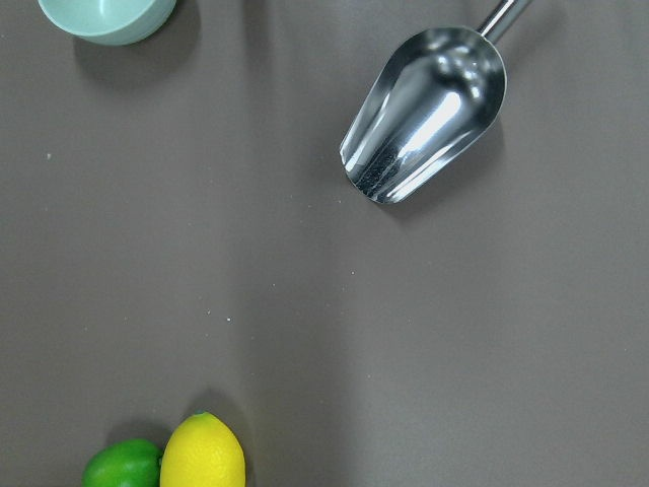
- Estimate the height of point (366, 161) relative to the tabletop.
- 0.6 inches
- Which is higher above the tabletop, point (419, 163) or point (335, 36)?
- point (419, 163)
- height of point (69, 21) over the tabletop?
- 1.6 inches
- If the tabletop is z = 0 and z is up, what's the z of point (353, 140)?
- 0.8 inches
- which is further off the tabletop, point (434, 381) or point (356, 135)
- point (356, 135)
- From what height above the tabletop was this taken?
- 16.0 inches
